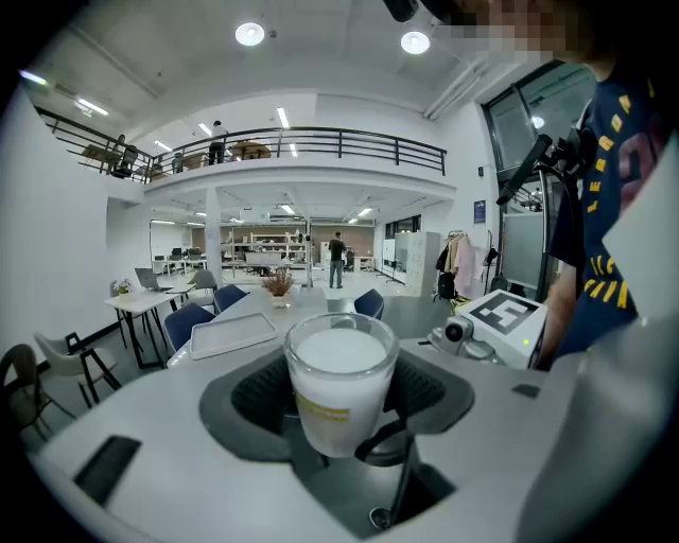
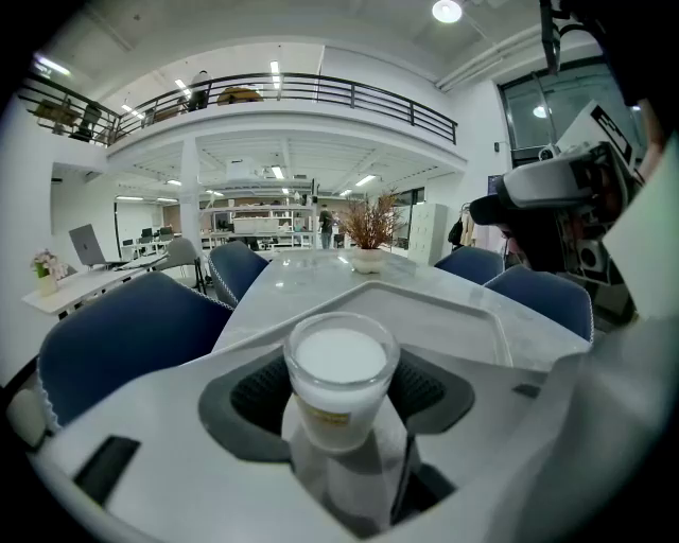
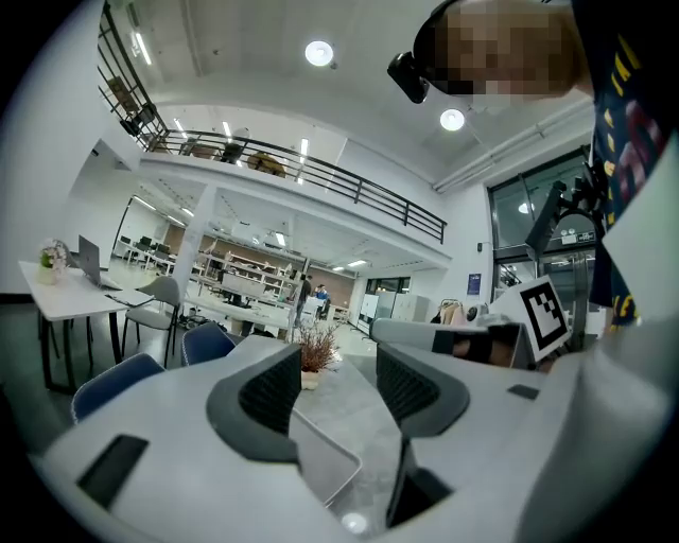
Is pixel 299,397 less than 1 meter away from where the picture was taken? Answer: Yes.
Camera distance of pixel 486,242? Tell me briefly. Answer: 2.65 meters or so.
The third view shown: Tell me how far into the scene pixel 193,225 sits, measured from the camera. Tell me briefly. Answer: Close to 2.08 meters.
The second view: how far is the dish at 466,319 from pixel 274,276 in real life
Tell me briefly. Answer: About 0.49 meters, straight-line.
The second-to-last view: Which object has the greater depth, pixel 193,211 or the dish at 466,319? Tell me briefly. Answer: I'd go with pixel 193,211.
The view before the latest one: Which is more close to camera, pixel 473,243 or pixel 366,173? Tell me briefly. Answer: Looks like pixel 473,243.
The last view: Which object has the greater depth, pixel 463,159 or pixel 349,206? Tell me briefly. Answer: Pixel 463,159 sits farther back.
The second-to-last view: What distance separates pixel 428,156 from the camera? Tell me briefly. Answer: Around 2.46 meters.
